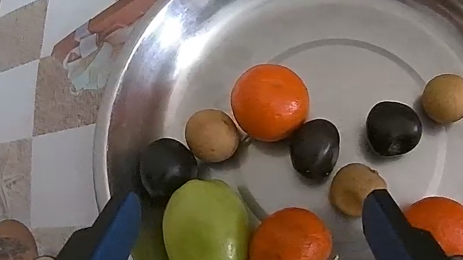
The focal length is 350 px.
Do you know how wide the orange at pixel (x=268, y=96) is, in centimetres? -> Around 3.5 centimetres, I'd say.
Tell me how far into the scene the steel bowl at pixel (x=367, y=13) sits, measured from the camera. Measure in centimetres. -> Estimated at 19.4 centimetres.
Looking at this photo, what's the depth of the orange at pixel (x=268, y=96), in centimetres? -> Roughly 15.4 centimetres from the viewpoint.
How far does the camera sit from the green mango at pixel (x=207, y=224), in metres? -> 0.135 metres from the camera.
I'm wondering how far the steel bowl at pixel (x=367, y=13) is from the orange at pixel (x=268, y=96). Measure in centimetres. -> I get 8.8 centimetres.
